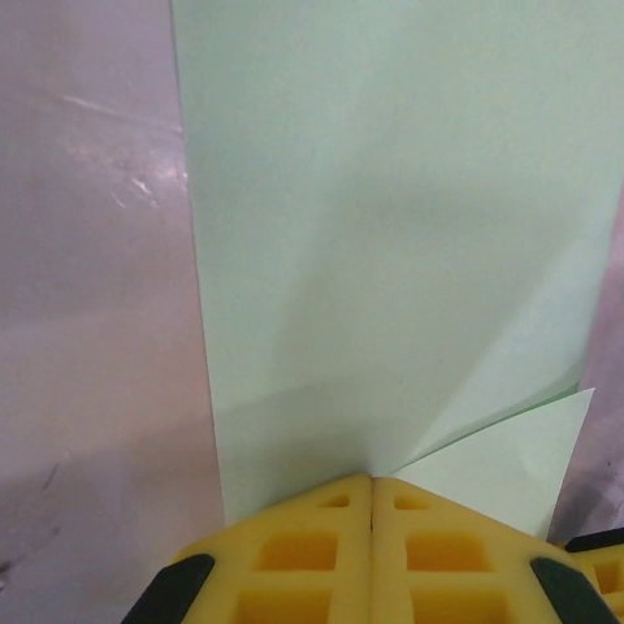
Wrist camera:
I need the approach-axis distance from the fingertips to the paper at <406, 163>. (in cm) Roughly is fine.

1 cm.

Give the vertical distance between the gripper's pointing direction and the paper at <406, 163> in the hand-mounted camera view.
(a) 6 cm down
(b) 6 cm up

(b)

